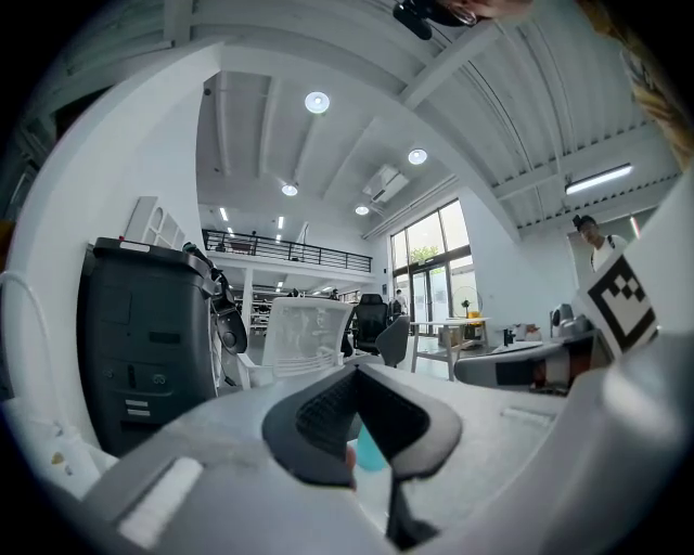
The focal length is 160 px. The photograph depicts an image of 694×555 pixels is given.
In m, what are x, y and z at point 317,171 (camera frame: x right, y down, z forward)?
(-1.051, -3.495, 4.643)

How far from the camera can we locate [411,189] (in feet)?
15.00

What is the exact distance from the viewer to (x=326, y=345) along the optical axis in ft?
2.73

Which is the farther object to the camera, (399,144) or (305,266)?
(305,266)

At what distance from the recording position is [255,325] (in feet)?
15.08

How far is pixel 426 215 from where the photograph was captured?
15.940 feet

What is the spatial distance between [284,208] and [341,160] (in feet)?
8.10

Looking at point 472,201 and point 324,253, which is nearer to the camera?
point 472,201

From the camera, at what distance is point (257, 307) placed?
4.94 metres

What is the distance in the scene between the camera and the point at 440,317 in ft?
14.16

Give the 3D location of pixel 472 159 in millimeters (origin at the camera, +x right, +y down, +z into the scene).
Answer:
(1392, -1375, 1349)

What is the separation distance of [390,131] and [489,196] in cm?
310.8

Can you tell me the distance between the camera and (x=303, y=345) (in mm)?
726

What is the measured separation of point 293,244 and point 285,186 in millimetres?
1943

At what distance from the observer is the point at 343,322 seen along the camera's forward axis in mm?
874

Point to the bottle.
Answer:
(373,449)

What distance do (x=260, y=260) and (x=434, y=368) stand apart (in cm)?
524.9

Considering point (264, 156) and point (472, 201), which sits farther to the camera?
point (264, 156)
